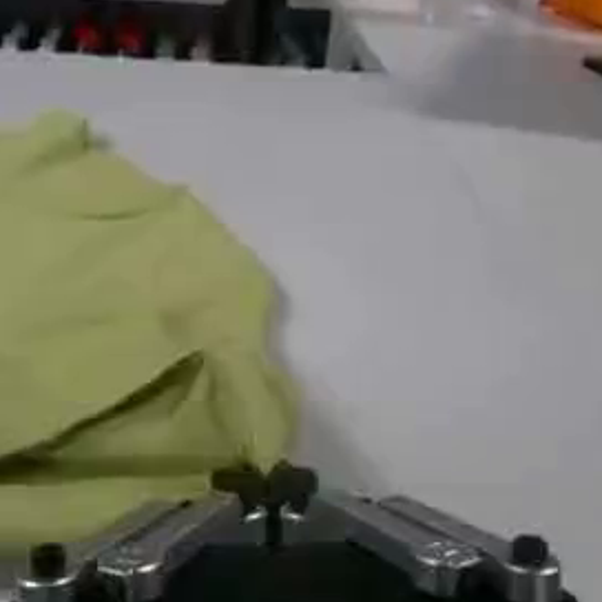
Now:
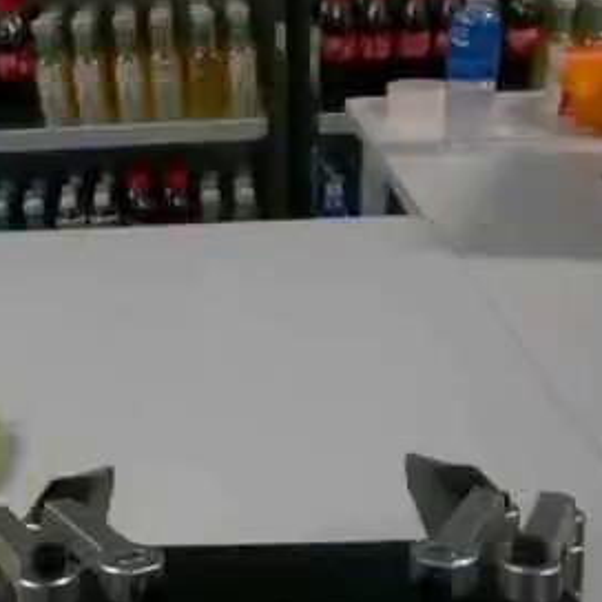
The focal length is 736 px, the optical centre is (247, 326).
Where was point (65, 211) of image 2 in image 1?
hidden
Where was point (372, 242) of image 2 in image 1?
[335, 96]
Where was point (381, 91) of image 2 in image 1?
out of view
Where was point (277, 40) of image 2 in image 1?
out of view
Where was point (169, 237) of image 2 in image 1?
[110, 69]
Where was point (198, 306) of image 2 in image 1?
[134, 135]
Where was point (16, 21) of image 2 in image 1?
out of view
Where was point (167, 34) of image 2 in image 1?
out of view
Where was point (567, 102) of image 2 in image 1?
out of view
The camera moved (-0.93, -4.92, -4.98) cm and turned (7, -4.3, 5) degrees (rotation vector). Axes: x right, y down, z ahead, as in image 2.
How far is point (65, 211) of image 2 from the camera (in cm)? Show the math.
Same point in image 1: hidden, so can't triangulate
Depth by eye ≈ 146.9 cm
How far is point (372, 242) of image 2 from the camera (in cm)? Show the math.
Same point in image 1: (335, 96)
Lens distortion: small
Corrected for the turn = (335, 96) rotated by (-7, 4.3, -5) degrees = (372, 181)
Shift in y = 181 - 242 = -61 px
Pixels from centre = 181 - 326 = -145 px
Depth = (focal length · move down - pixels from centre · move ahead) / shift = (736 · (-4.92) - (-145) · (-4.98)) / (-61) = (-3621.12 - 722.1) / (-61) = -4343.22 / (-61) = 71.2 cm
